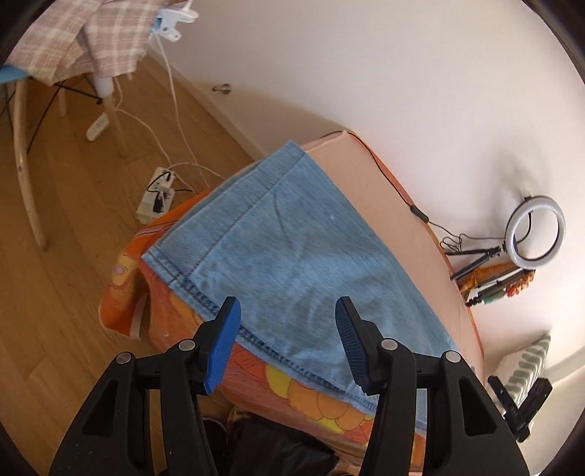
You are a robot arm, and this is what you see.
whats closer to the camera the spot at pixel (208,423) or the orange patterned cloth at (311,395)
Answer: orange patterned cloth at (311,395)
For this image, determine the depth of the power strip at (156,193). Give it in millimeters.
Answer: 410
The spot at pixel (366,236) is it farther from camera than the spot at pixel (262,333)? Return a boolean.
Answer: true
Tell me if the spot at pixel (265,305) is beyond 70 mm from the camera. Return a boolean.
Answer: true
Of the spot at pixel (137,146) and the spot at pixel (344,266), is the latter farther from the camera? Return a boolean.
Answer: false
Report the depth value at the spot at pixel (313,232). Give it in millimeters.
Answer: 220
